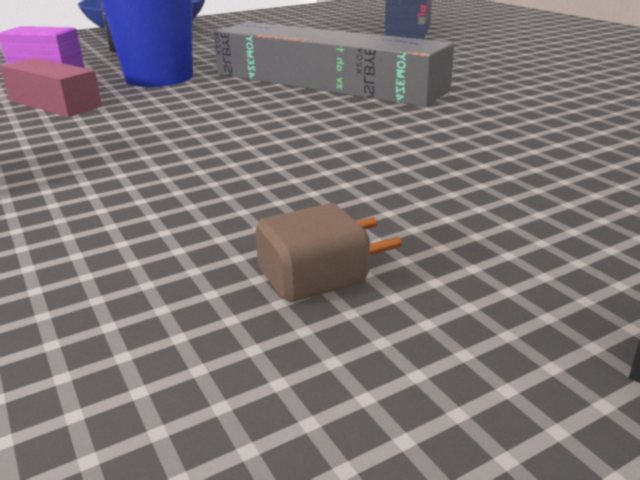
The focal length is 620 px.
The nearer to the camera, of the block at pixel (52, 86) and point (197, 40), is the block at pixel (52, 86).
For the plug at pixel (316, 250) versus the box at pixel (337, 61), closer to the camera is the plug.
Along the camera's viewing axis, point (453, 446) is 17 cm out.
